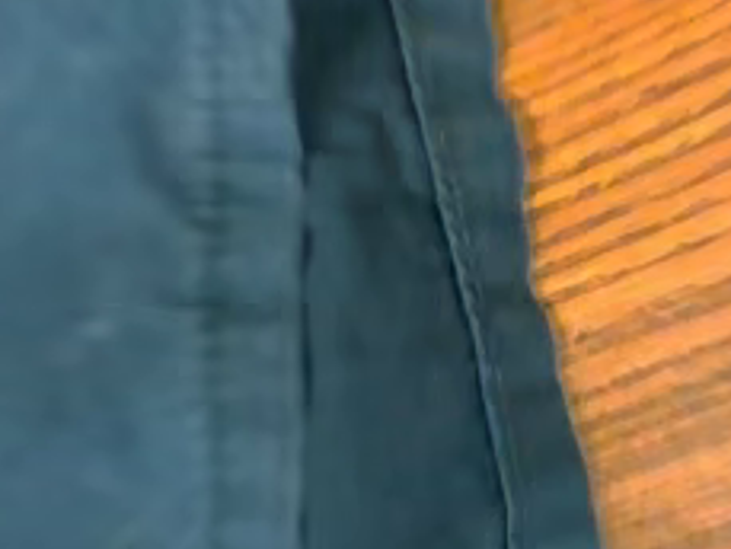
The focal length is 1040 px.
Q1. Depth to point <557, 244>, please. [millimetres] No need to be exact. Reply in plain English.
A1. Point <557, 244> sits about 140 millimetres away.

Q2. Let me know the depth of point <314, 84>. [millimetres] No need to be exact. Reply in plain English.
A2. I'd estimate 146 millimetres.

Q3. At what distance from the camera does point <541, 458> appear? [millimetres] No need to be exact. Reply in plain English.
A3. Roughly 140 millimetres from the viewpoint.

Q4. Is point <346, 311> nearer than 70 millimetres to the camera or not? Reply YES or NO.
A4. NO

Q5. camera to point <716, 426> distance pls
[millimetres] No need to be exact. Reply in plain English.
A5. Somewhere near 137 millimetres.

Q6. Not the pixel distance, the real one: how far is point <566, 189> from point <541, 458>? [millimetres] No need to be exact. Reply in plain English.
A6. Around 35 millimetres, point to point.

